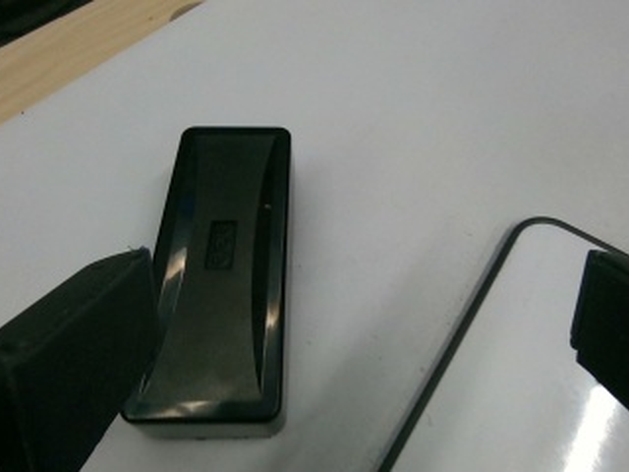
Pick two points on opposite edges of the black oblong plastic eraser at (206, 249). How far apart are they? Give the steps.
Real span ≈ 12.4 cm
Endpoints: (200, 435), (210, 129)
Span in pixels = √((210 - 200)² + (435 - 129)²) = 306 px
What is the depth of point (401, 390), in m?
0.16
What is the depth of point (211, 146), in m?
0.18
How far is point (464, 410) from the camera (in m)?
0.15
